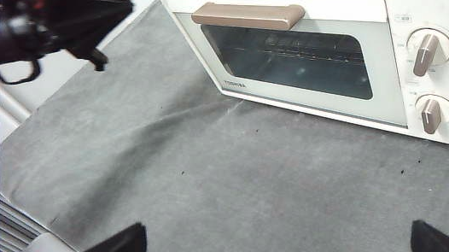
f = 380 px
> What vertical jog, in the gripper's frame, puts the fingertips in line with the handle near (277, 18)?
The gripper should go 5.0 cm up.
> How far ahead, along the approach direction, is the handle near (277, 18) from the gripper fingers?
About 26.5 cm along the axis.
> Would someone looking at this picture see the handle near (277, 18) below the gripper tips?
No.
